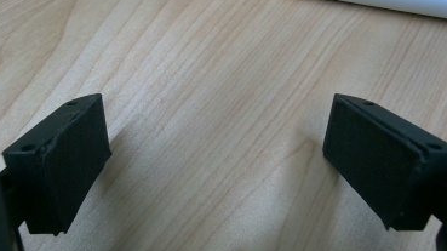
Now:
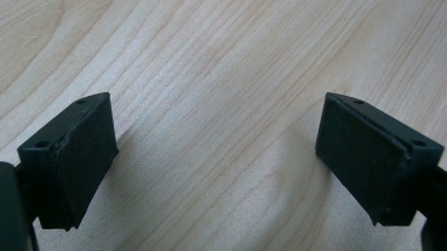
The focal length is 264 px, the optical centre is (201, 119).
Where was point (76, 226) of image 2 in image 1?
on the gripper
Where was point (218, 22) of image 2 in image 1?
[175, 65]
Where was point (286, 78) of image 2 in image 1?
[250, 130]
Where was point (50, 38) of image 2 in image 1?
out of view
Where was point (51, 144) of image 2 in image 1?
on the gripper
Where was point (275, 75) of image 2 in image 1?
[238, 127]
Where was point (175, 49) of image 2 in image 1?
[125, 101]
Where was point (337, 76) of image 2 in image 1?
[306, 125]
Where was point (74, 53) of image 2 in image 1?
[11, 113]
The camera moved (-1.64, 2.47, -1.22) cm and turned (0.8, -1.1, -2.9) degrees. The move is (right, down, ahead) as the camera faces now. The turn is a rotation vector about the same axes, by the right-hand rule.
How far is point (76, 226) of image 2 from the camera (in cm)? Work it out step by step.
Match in image 1: it moves with the camera, so can't triangulate
Depth by eye: about 6.0 cm
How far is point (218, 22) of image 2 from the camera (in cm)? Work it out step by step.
Match in image 1: (175, 65)
Lens distortion: small
Without the rotation = (175, 65) rotated by (-0.8, 1.1, 2.9) degrees = (183, 68)
Disparity in y = 68 - 22 = 46 px
Pixels from centre = 68 - 119 = -51 px
Depth = (focal length * move down - pixels from centre * move ahead) / disparity = (264 * 2.47 - (-51) * (-1.22)) / 46 = (652.08 - 62.22) / 46 = 589.86 / 46 = 12.8 cm
